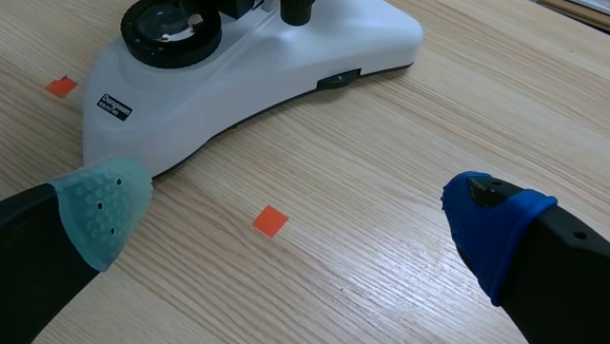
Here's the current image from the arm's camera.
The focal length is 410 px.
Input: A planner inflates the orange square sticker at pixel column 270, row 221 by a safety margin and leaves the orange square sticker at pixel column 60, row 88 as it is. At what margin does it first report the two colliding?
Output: 0.20 metres
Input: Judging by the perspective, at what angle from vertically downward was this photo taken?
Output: 30 deg
